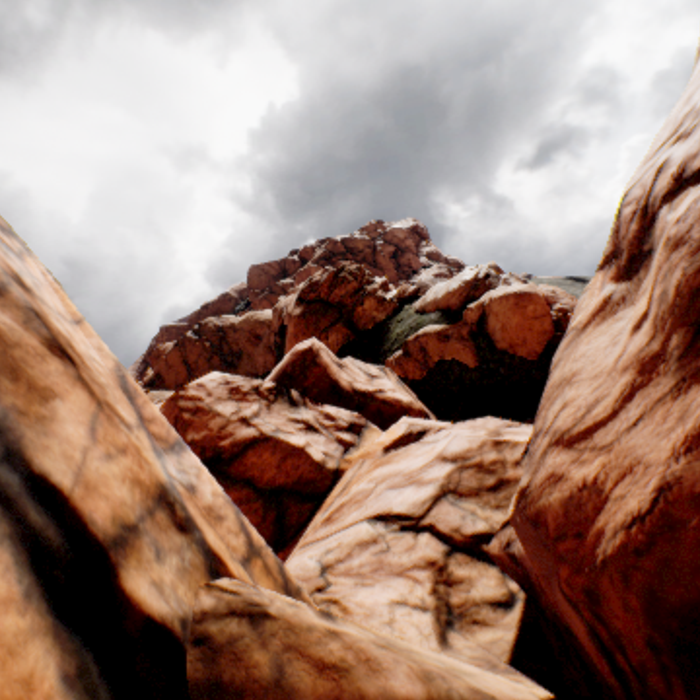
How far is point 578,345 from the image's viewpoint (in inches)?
390

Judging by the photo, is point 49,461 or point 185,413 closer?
point 49,461

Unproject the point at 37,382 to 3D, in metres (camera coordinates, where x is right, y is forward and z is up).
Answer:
(-3.21, 6.31, -0.31)

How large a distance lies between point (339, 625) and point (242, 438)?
1359 centimetres

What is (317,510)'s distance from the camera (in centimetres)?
1857

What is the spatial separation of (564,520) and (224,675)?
148 inches

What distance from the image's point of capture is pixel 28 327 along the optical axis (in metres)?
6.80

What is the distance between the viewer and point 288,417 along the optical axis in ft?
72.3

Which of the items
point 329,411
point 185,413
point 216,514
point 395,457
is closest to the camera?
point 216,514

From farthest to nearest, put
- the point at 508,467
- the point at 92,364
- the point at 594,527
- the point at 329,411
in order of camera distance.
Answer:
the point at 329,411 > the point at 508,467 > the point at 92,364 > the point at 594,527

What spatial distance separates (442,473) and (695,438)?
7831 mm

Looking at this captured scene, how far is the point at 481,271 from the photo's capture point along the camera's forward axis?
51.3 metres

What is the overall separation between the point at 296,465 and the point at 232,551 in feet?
35.2

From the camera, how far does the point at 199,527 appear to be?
7876 mm

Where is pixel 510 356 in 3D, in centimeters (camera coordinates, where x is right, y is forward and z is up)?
(1102, 4436, -21)

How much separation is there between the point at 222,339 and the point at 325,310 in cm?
2086

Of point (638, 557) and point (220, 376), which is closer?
point (638, 557)

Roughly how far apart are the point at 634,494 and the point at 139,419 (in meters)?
6.12

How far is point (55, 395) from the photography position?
21.2 ft

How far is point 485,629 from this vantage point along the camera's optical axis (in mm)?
10137

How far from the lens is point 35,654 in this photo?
4623mm

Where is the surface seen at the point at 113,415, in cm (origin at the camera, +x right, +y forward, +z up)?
(-283, 745, -74)
